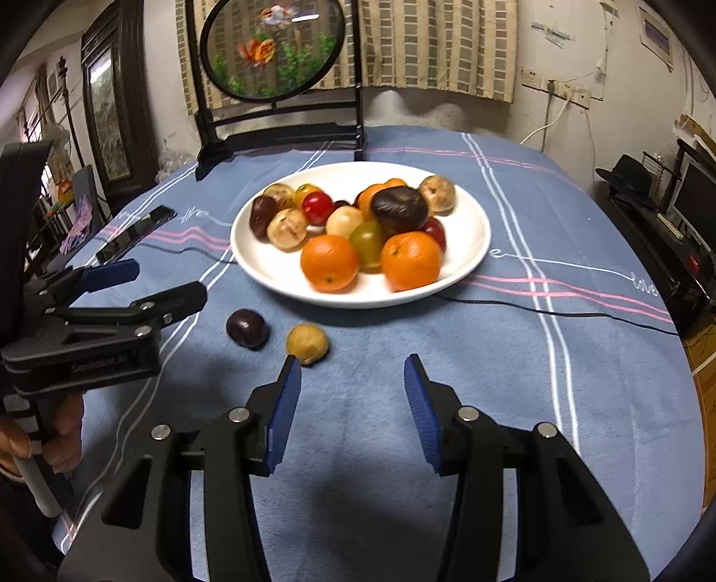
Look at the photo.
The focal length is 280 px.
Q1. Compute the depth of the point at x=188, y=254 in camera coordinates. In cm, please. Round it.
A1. 27

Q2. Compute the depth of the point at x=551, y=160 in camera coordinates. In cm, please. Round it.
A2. 48

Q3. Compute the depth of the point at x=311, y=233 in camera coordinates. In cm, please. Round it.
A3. 28

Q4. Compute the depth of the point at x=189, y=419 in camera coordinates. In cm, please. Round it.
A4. 15

